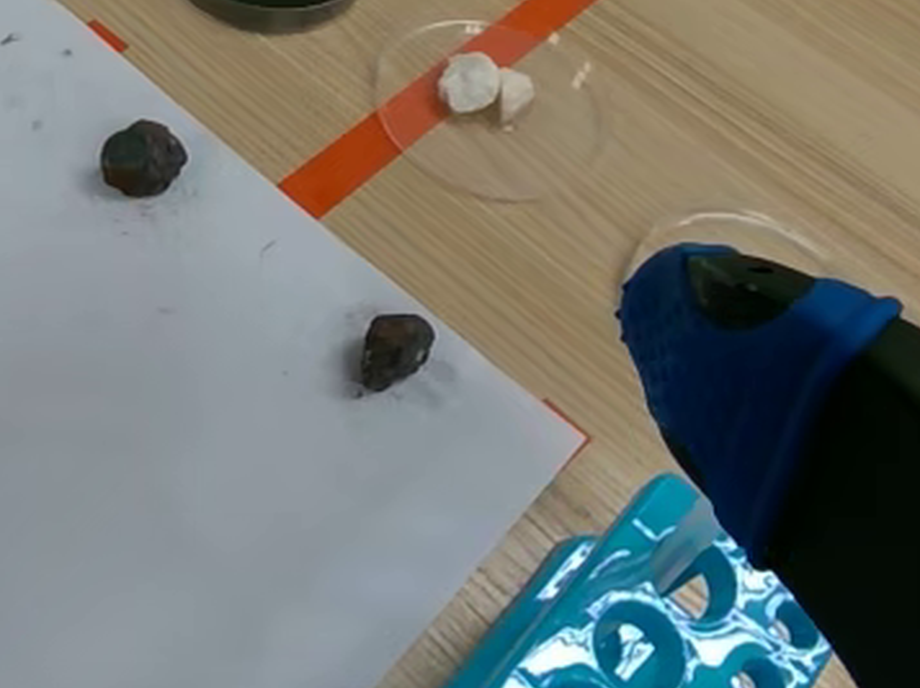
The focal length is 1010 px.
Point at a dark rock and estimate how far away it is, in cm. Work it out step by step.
Location: (140, 161)
Edges: (113, 187), (168, 132)
Span in pixels = sqrt((168 - 113)**2 + (187 - 132)**2) = 78 px
Actual span ~ 2.6 cm
Distance = focal length * actual span / span in pixels = 1010 * 2.6 / 78 = 33.7 cm
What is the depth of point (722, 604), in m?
0.220
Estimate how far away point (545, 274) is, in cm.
35.4
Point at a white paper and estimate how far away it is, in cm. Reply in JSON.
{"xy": [83, 547], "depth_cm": 27.9}
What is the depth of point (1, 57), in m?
0.371
